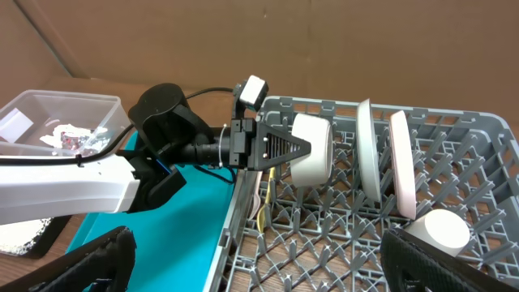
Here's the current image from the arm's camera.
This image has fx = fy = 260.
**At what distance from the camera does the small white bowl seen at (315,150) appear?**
Roughly 35.9 cm.

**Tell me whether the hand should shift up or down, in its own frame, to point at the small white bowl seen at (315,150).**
Down.

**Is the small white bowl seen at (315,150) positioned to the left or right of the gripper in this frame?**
Right.

